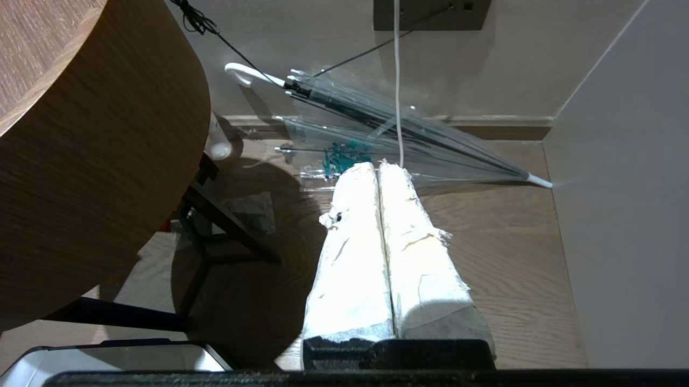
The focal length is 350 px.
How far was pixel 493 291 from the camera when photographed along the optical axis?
703 mm

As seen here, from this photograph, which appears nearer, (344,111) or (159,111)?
(159,111)

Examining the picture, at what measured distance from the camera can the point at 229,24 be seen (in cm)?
58.0

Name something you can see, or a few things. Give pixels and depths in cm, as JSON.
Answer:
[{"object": "floor", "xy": [511, 252], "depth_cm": 72.8}]

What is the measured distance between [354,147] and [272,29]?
0.261 m

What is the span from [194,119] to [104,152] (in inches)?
4.25

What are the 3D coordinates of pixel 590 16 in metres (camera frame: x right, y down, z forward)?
(0.375, -0.276, 0.523)

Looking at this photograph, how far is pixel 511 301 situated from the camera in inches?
27.33

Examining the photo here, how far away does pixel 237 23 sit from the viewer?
57.6cm

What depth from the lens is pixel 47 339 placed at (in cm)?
73.5

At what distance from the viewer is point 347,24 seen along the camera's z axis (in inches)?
22.27

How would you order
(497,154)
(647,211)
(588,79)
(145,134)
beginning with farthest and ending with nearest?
1. (497,154)
2. (588,79)
3. (647,211)
4. (145,134)

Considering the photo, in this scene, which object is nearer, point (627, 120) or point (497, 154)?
point (627, 120)

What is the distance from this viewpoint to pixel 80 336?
2.405 ft

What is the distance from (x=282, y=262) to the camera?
30.54 inches

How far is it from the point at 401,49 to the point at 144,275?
71.9cm

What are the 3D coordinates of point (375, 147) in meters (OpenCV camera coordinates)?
(0.060, -0.099, 0.703)

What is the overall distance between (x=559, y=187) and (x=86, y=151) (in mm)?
815
